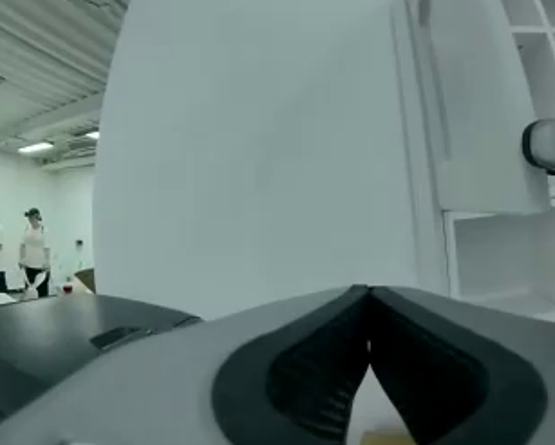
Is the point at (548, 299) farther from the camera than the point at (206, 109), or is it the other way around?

point at (206, 109)

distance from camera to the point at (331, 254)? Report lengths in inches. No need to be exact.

27

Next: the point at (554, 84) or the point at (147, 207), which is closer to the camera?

point at (554, 84)

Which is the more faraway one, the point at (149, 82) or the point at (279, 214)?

point at (149, 82)

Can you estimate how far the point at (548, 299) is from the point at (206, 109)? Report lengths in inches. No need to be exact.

42

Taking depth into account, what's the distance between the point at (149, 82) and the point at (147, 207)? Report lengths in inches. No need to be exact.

17

